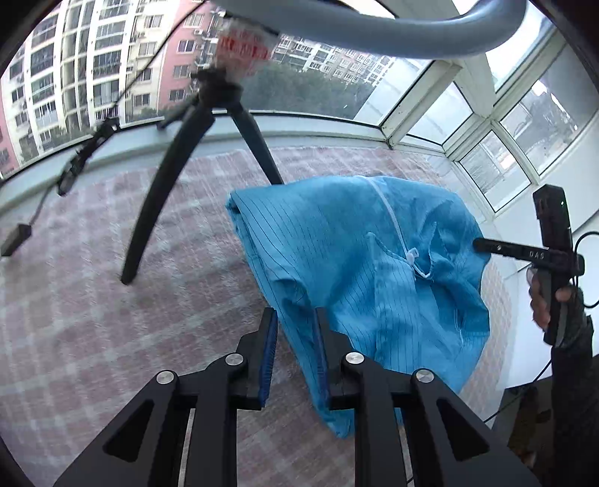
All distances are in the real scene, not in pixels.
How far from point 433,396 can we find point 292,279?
0.334ft

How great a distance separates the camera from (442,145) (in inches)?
35.37

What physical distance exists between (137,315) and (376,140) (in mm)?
586

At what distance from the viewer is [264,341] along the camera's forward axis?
87mm

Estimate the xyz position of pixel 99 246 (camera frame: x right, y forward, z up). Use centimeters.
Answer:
(-17.9, 15.3, 0.7)

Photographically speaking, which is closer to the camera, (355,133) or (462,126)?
(355,133)

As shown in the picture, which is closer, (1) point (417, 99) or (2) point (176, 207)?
(2) point (176, 207)

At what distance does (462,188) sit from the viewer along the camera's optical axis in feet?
2.44

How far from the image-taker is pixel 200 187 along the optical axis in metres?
0.23

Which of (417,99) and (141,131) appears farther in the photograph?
(417,99)

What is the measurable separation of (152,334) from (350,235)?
7.05 inches

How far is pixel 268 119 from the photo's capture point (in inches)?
12.76

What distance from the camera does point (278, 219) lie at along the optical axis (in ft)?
0.51

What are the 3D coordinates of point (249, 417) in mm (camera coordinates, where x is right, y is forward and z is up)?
(-36, 145, -128)

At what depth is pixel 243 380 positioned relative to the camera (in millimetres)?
68

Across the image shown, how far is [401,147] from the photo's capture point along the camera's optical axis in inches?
22.74

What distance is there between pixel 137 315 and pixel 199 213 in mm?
115

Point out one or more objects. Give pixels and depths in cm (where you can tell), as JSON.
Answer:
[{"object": "jacket", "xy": [359, 269], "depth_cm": 18.0}, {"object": "ring light", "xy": [374, 34]}, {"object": "black tripod", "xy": [176, 153], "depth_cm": 11.2}]
